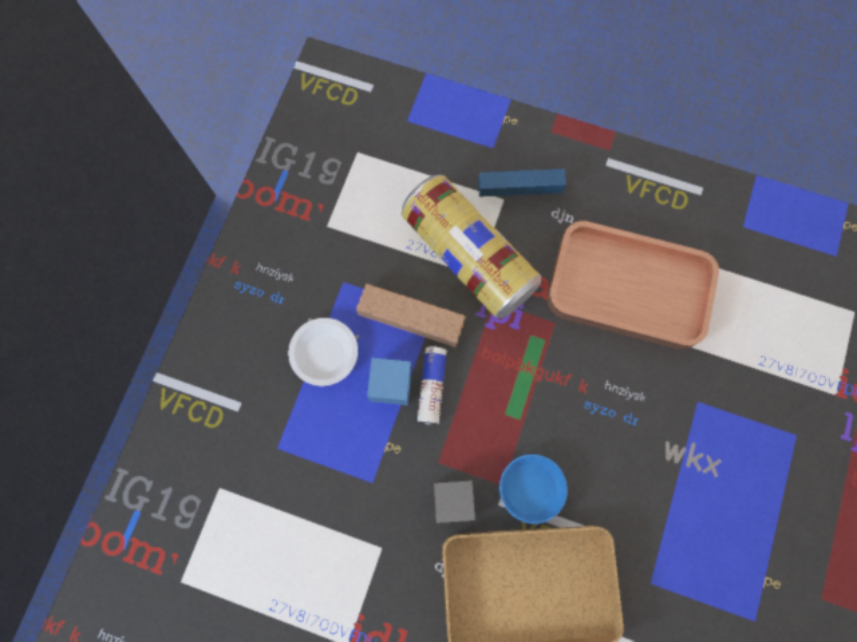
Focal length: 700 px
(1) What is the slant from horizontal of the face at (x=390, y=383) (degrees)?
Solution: 0 degrees.
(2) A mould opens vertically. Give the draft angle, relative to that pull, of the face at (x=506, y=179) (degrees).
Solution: 89 degrees.
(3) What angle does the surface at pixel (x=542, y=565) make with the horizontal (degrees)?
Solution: 0 degrees.
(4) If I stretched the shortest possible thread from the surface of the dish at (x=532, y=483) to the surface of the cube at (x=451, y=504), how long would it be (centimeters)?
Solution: 2.3 centimetres.
